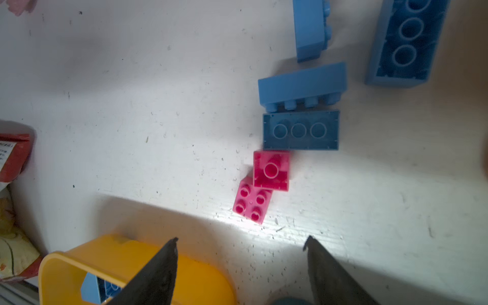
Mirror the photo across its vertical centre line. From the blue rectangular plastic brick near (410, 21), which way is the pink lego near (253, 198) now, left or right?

right

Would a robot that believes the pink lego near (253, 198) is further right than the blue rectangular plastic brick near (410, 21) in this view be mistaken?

yes

